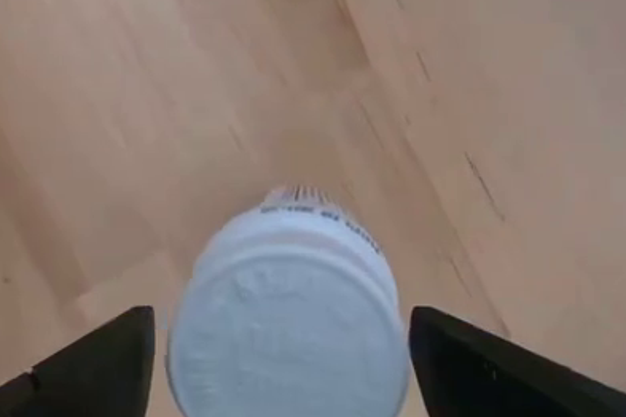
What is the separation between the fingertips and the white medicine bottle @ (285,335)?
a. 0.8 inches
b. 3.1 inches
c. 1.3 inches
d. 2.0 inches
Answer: a
